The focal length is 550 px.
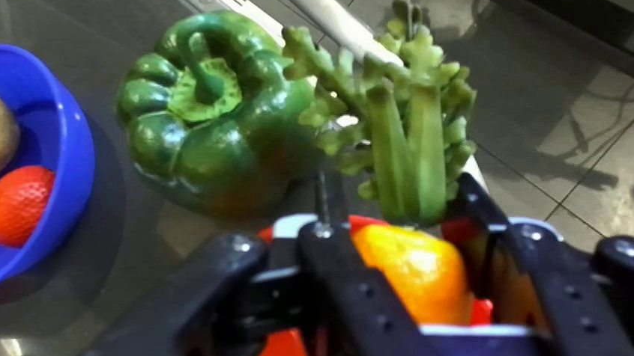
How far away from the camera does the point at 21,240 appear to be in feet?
0.92

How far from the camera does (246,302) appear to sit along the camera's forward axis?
0.11 metres

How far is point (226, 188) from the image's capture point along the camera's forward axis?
20.0cm

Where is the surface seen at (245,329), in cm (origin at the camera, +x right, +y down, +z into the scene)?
(-1.5, 3.2, 11.9)

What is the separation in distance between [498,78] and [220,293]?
112.4 cm

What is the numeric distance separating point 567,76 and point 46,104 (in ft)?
3.33

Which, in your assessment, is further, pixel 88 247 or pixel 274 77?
pixel 88 247

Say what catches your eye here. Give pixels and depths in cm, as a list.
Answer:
- orange toy (414, 270): 13.9 cm

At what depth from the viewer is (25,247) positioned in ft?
0.87

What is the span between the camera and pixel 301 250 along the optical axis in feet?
0.40

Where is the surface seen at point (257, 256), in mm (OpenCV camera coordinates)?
(-13, 17, 116)

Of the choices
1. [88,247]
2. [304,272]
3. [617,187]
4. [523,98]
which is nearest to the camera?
[304,272]

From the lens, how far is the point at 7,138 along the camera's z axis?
308mm

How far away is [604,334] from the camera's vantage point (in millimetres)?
90

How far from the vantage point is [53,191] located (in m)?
0.27

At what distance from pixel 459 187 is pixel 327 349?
0.232 ft

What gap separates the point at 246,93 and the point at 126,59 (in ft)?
0.50

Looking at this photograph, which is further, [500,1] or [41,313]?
[500,1]
